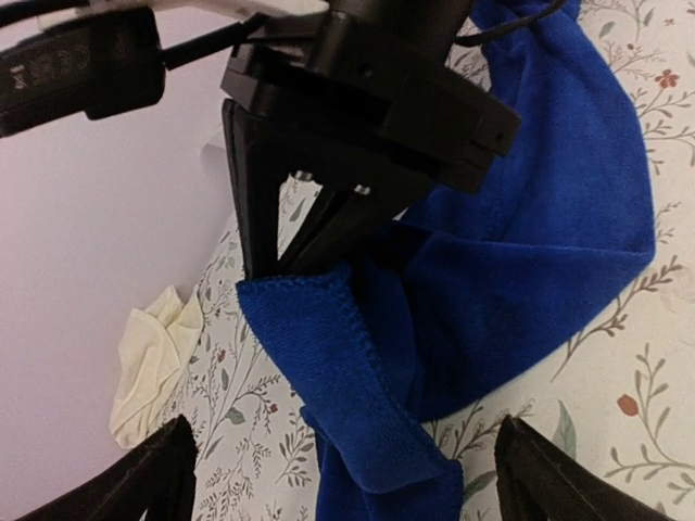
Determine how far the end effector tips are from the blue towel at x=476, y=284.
~0.122 m

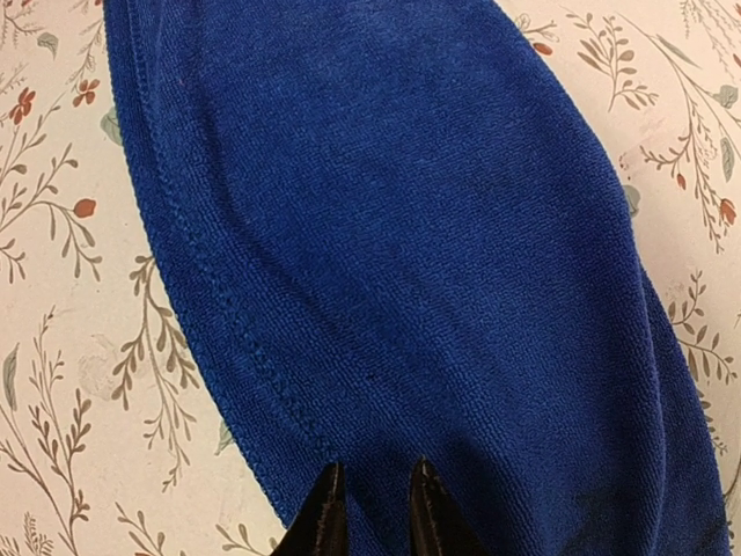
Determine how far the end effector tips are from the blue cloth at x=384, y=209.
~0.075 m

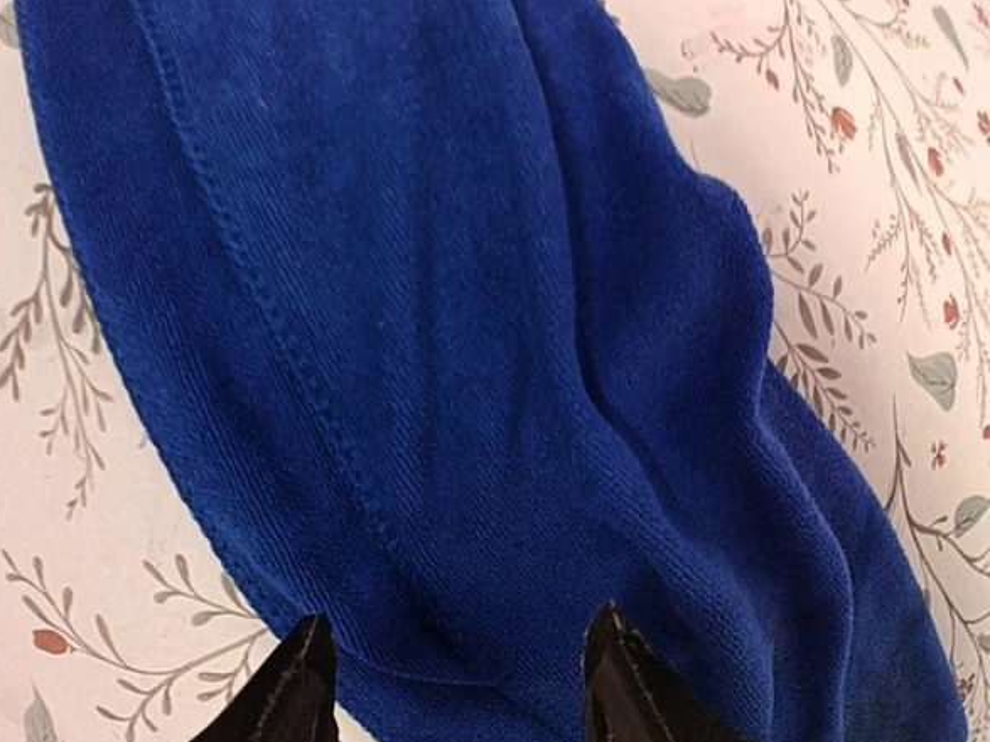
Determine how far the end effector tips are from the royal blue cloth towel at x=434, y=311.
~0.065 m

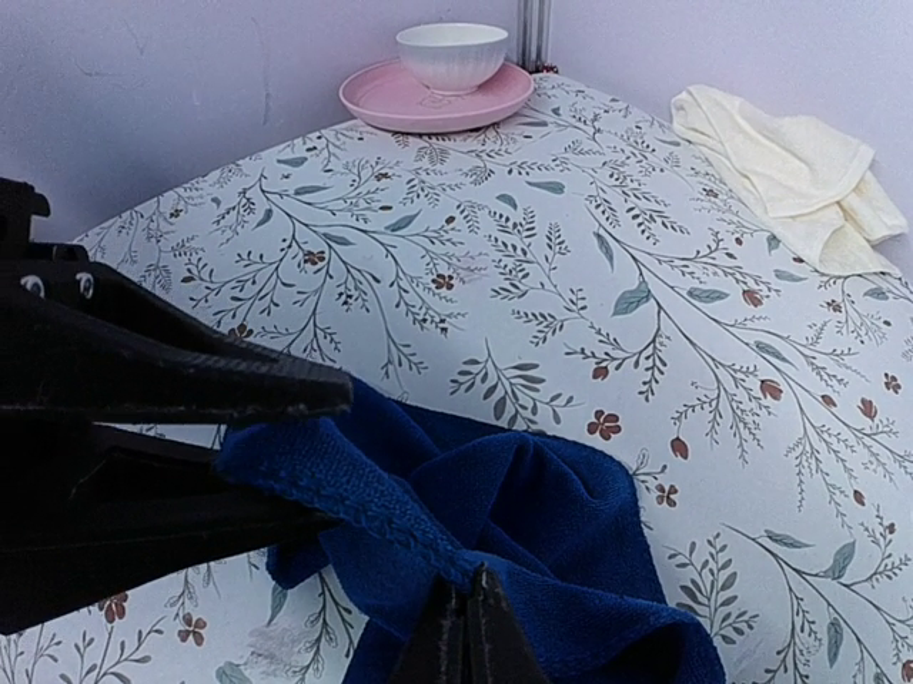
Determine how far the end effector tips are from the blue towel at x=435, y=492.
~0.083 m

